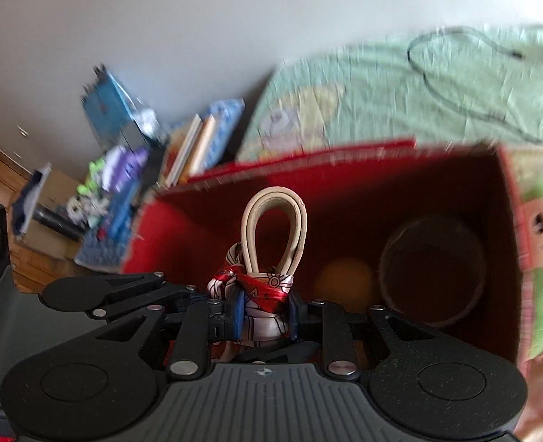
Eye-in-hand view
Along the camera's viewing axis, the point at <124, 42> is 50.8 centimeters out.
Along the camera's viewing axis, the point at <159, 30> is 47.7 centimeters out.
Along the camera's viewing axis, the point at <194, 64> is 56.3 centimeters out.
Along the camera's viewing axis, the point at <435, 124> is 26.6 centimeters out.
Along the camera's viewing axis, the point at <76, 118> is 81.8 centimeters out.
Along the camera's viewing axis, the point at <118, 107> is 63.9 centimeters out.
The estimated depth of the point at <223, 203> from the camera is 23.3 centimeters.
